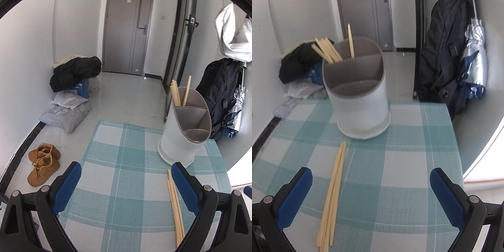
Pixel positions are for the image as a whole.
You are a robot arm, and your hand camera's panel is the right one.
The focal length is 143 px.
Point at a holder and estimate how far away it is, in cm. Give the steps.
Location: (359, 96)
Opposite edges: (327, 93), (385, 82)
Size in the image = sqrt((385 - 327)^2 + (93 - 82)^2) = 59 px
Physical size ≈ 9.5 cm
Distance from the camera = focal length * physical size / size in the image = 143 * 9.5 / 59 = 23.0 cm
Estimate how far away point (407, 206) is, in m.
0.181
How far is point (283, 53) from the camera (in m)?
0.994
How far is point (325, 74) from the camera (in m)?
0.231
